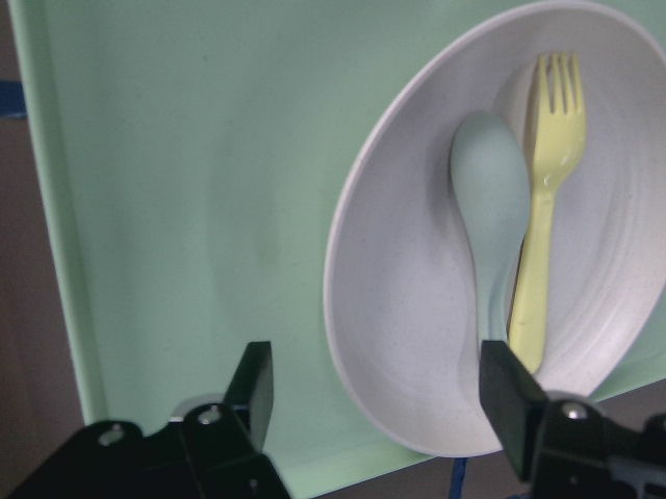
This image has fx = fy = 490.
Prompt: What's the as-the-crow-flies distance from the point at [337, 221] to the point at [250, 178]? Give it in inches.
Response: About 1.5 in apart.

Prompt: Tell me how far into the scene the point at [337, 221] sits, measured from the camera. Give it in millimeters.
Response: It's 182 mm away.

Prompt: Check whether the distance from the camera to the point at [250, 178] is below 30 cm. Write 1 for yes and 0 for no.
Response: 1

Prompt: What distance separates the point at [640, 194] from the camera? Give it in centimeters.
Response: It's about 25.8 cm away.

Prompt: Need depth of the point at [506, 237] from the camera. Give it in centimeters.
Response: It's about 22.6 cm away.

